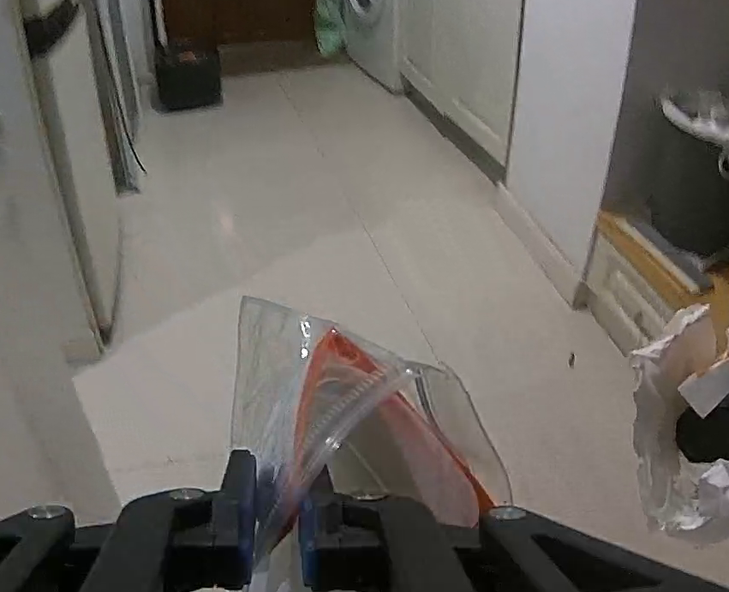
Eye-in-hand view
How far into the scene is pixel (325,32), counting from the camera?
289.3 centimetres.
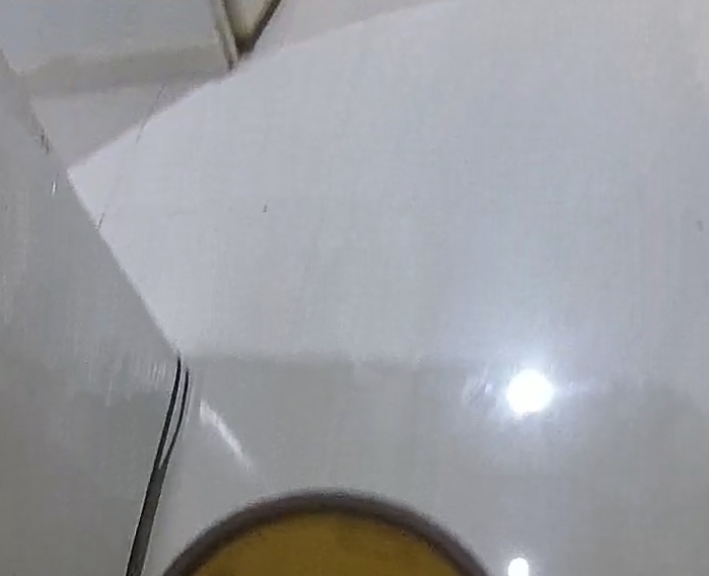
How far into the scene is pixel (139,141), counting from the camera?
113.5 centimetres.
